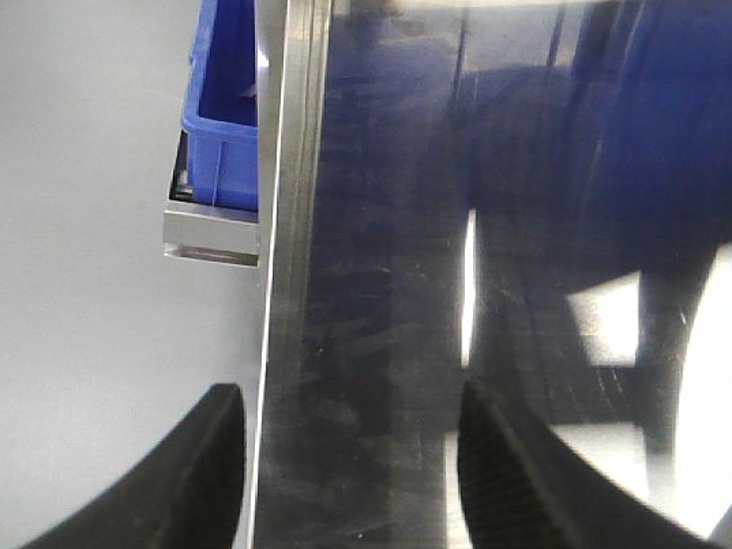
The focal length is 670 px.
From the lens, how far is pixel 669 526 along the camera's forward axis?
0.08 metres

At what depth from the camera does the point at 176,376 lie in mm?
1134

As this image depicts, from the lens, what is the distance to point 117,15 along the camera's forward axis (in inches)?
62.83

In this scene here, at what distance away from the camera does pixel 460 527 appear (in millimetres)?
266

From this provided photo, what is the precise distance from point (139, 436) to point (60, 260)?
0.36m

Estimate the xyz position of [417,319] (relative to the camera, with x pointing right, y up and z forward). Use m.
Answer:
(0.025, -0.022, 0.322)

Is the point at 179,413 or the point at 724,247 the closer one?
the point at 724,247

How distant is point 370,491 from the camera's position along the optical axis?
0.27 m

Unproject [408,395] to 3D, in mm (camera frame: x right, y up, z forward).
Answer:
(19, -53, 296)

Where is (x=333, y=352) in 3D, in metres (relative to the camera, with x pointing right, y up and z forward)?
(-0.015, -0.035, 0.305)

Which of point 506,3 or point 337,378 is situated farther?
point 506,3

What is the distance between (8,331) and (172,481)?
119.2 cm

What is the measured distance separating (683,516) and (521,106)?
0.818 feet

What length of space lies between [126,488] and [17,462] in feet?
3.63

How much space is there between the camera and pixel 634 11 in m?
0.50

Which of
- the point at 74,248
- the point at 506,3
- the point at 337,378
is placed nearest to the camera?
the point at 337,378

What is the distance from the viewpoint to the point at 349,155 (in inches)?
15.06

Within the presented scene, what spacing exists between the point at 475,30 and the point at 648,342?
24.7 centimetres

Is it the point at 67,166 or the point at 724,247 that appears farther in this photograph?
the point at 67,166

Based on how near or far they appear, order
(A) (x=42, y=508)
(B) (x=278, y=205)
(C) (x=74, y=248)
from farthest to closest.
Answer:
1. (C) (x=74, y=248)
2. (A) (x=42, y=508)
3. (B) (x=278, y=205)

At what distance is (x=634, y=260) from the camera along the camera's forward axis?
36.3 centimetres

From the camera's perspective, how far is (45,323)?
45.06 inches

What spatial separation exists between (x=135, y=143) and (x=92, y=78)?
23.3cm
